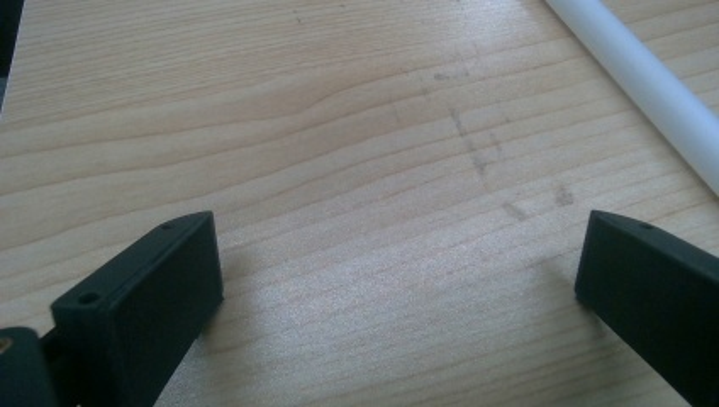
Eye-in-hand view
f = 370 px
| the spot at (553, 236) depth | 10.8 cm |
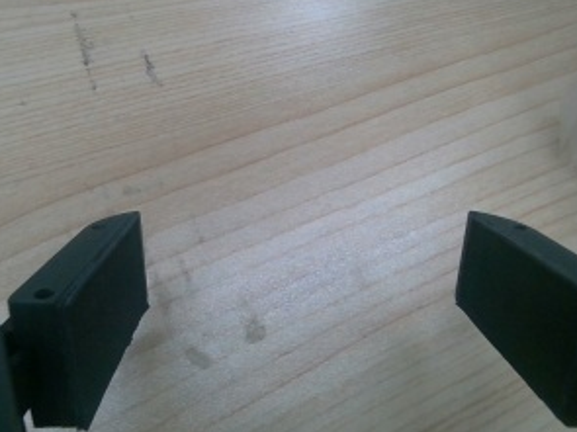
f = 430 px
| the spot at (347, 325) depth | 12.3 cm |
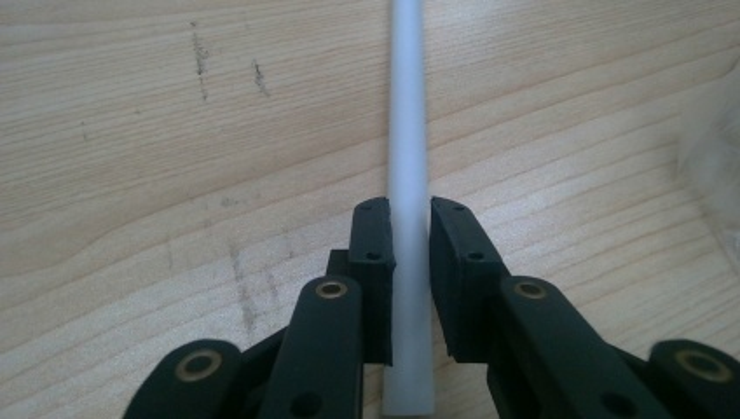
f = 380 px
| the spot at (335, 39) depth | 15.3 cm |
